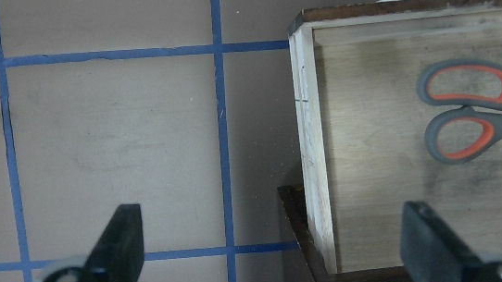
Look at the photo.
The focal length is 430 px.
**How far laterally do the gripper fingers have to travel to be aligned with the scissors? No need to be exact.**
right 206 mm

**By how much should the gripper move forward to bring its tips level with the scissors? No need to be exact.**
220 mm

